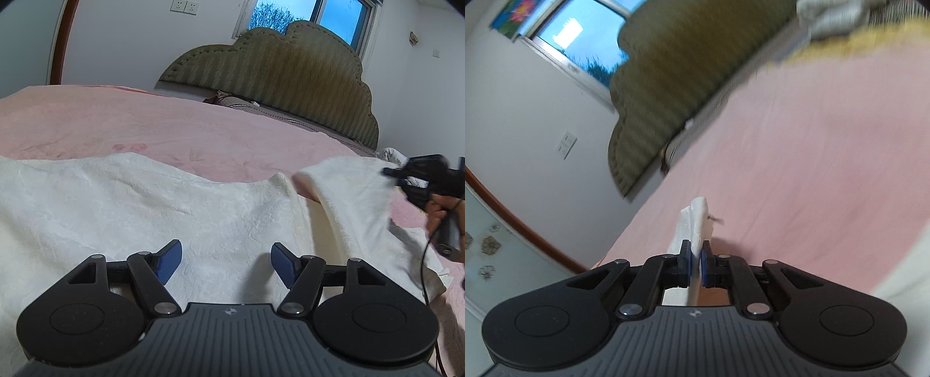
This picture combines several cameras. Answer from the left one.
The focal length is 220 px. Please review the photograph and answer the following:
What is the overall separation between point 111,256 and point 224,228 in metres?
0.094

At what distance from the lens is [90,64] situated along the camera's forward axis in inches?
38.20

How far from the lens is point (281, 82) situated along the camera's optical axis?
4.353 ft

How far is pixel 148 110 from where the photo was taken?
41.7 centimetres

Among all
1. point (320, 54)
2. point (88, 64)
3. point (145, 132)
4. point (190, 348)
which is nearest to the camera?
point (190, 348)

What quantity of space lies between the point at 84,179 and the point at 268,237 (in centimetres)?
17.3

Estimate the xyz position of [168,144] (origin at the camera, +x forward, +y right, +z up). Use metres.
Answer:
(0.295, -0.087, 0.074)

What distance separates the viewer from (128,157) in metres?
0.208

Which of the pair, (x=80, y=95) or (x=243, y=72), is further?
(x=243, y=72)

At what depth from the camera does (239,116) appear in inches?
23.20

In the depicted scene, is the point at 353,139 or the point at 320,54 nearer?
the point at 320,54

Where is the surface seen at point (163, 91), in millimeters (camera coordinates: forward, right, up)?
(1220, -419, 670)

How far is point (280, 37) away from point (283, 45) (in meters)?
0.061

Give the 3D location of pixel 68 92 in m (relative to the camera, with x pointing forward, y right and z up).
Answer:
(0.402, -0.422, 0.274)

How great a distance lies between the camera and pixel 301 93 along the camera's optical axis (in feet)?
4.597

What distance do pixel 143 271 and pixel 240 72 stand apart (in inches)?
56.01

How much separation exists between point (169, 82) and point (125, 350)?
1.428 meters

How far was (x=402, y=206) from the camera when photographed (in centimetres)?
43.5

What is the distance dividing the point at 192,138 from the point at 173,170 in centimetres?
13.3

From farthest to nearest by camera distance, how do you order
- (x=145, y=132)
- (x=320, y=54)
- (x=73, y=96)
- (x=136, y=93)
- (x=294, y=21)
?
(x=320, y=54) → (x=294, y=21) → (x=136, y=93) → (x=73, y=96) → (x=145, y=132)

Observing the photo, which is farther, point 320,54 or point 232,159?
point 320,54

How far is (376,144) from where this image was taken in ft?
6.104

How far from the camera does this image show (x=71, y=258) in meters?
0.106
